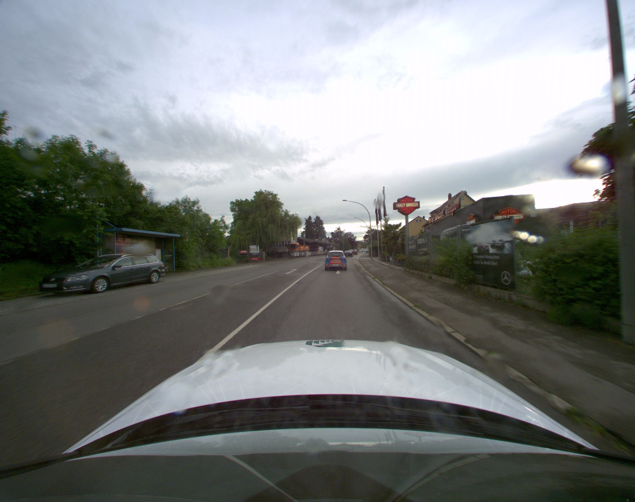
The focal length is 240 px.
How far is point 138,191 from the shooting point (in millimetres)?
16297

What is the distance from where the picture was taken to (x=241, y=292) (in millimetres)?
8427

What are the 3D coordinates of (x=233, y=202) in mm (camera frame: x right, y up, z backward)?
(-18185, 9528, -48644)

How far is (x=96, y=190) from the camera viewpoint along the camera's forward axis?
13594 mm

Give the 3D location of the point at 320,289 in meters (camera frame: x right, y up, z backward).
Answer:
(-0.07, -1.51, -9.04)

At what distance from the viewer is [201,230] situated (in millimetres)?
28333

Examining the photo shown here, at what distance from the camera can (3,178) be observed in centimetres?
995

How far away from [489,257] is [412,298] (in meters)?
2.46

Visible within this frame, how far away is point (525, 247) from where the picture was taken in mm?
5465

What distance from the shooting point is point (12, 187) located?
31.7ft

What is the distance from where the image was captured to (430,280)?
991 centimetres

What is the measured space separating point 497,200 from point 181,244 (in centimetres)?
2384

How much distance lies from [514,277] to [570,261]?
156cm

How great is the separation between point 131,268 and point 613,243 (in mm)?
14613

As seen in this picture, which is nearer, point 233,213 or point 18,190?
point 18,190

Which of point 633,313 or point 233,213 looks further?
point 233,213

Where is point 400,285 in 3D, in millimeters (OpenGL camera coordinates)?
(3083, -1394, -9300)

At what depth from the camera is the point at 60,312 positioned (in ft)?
19.7

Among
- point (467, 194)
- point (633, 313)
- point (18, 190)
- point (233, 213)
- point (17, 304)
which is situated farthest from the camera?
point (233, 213)

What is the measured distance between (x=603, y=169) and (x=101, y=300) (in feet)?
45.3

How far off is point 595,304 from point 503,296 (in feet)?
6.95

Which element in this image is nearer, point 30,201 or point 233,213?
point 30,201

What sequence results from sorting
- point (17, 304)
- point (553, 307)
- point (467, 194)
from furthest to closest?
point (467, 194), point (17, 304), point (553, 307)
